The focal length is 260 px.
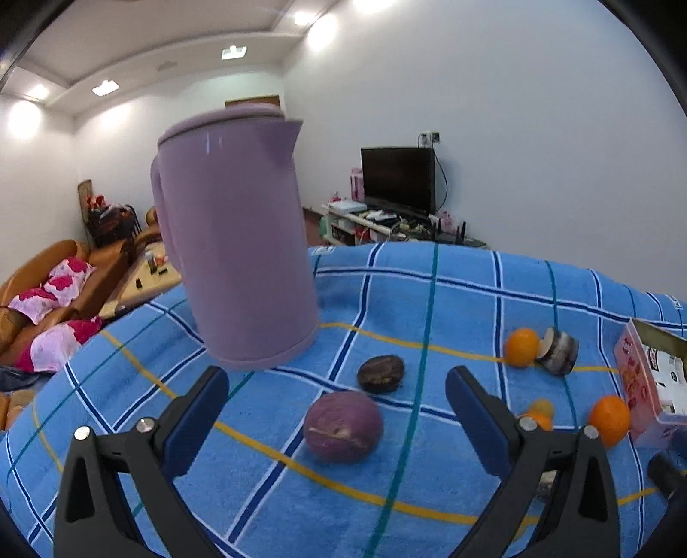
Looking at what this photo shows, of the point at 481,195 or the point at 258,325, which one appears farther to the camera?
the point at 481,195

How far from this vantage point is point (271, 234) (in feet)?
0.649

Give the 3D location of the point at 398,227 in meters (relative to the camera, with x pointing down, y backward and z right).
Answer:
(-0.419, -1.601, 0.398)

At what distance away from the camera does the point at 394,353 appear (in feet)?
0.792

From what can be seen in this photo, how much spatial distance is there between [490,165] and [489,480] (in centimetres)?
154.0

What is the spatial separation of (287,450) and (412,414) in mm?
96

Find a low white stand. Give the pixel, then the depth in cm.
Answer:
(369, 222), 179.4 cm

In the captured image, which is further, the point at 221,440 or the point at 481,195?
the point at 481,195

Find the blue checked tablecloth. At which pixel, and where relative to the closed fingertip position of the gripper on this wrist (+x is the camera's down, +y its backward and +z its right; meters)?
(429,300), offset (-0.027, -0.139, 0.100)

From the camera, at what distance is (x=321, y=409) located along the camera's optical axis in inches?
5.74

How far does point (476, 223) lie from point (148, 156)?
4.267 m

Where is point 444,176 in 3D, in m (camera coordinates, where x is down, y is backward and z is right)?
(-0.763, -1.486, 0.707)

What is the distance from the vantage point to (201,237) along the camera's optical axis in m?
0.178

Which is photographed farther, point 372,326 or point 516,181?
point 516,181

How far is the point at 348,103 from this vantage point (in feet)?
6.799

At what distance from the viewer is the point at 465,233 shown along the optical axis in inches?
58.46

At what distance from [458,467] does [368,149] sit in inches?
83.95

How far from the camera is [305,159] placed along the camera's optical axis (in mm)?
3316

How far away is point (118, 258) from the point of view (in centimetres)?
202.1
